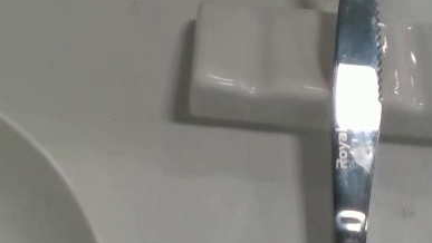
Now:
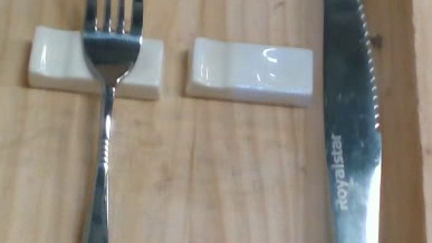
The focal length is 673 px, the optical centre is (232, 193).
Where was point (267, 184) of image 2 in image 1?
out of view
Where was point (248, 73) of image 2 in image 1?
out of view
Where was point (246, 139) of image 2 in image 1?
out of view
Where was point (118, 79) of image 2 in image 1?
out of view
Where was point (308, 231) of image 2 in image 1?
out of view
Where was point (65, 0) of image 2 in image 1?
out of view
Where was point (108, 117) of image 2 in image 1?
out of view
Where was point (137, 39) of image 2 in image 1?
out of view
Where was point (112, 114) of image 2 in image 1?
out of view
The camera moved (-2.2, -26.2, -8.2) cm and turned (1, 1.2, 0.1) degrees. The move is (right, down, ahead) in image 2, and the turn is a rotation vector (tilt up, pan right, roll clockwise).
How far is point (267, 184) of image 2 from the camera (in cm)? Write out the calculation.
Match in image 1: out of view, so can't triangulate
Depth by eye ≈ 39.8 cm
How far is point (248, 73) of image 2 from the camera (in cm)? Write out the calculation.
Match in image 1: out of view, so can't triangulate
Depth by eye ≈ 40.1 cm
